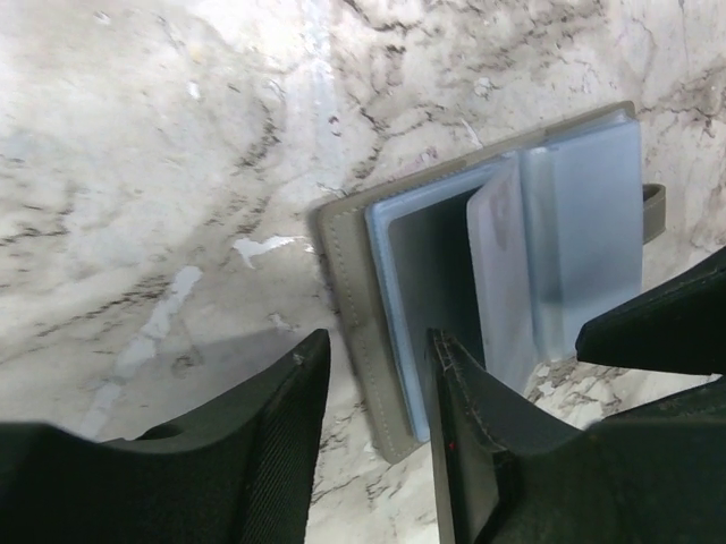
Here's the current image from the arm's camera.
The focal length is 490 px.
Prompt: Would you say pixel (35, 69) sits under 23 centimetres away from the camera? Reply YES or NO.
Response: YES

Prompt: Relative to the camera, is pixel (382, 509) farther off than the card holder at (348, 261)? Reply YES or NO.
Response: YES

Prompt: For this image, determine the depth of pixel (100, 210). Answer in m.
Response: 0.125 metres

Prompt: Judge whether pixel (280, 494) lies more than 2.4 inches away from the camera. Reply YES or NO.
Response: YES

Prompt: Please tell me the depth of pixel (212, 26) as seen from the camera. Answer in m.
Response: 0.128 metres

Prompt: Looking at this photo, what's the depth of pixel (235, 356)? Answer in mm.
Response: 151 millimetres

